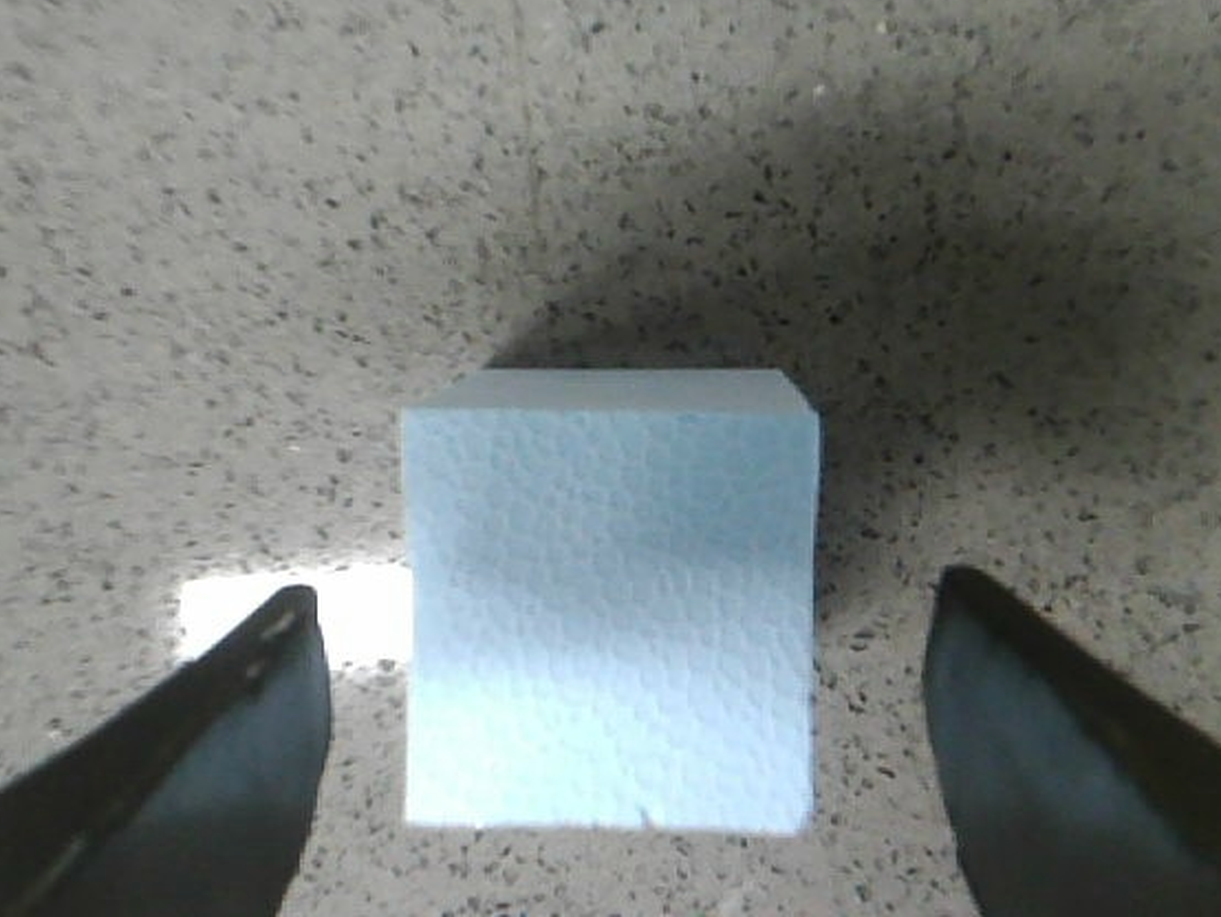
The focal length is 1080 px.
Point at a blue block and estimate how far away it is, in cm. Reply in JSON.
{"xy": [613, 521], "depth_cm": 15.6}
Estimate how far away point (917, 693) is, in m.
0.22
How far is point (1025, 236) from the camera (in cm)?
20.8
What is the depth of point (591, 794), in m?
0.16
